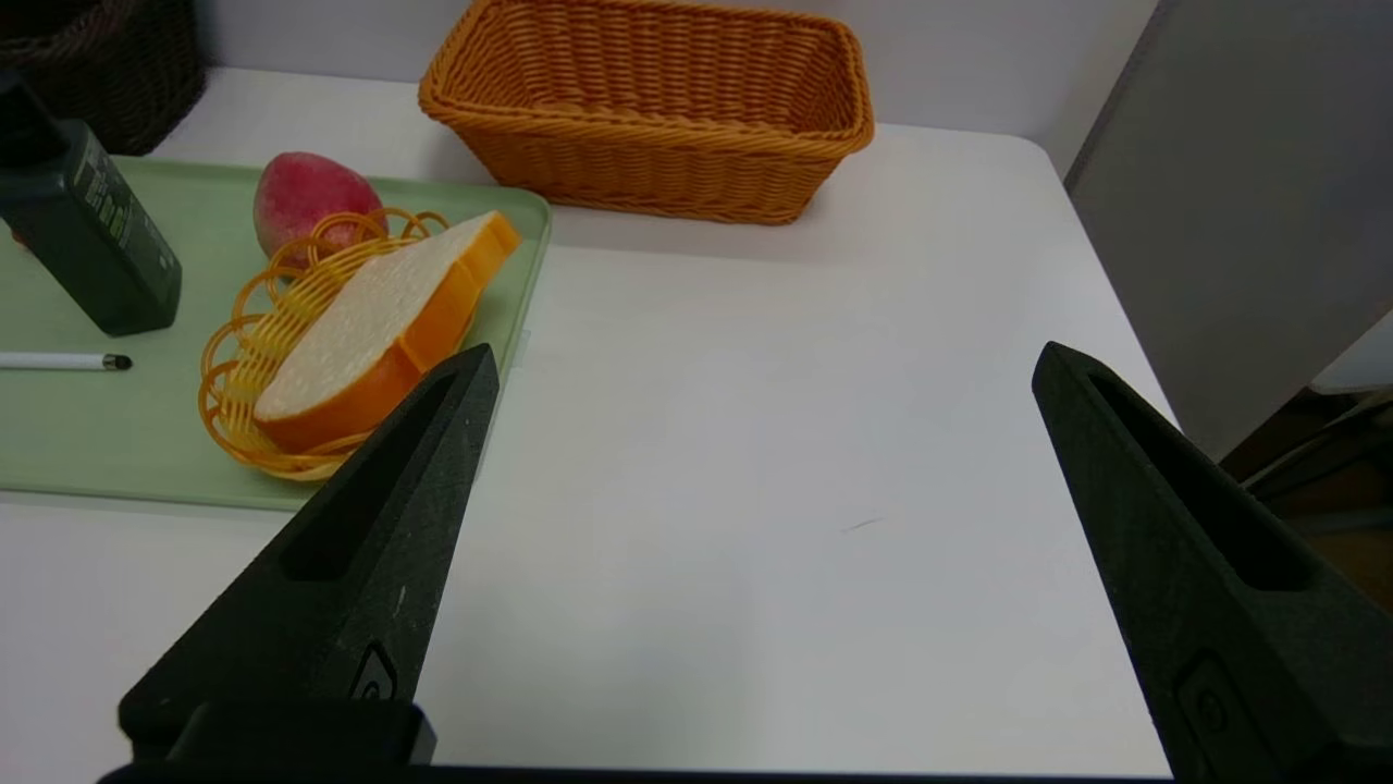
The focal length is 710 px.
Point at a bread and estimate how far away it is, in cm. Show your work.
Location: (394, 322)
Edge pixels: (275, 442), (502, 215)
Size in pixels = √((502 − 275)² + (442 − 215)²) = 321 px
Real size ≈ 14.8 cm
Distance = focal length × real size / size in pixels = 710 × 14.8 / 321 = 32.7 cm
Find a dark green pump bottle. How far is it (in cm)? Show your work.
Location: (70, 208)
Edge pixels: (24, 243), (119, 173)
Size in pixels = √((119 − 24)² + (243 − 173)²) = 118 px
Real size ≈ 5.7 cm
Distance = focal length × real size / size in pixels = 710 × 5.7 / 118 = 34.3 cm
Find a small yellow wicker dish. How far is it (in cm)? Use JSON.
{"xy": [278, 306], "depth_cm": 37.1}
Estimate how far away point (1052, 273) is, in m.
0.503
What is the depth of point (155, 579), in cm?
32.0
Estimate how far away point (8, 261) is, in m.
0.439
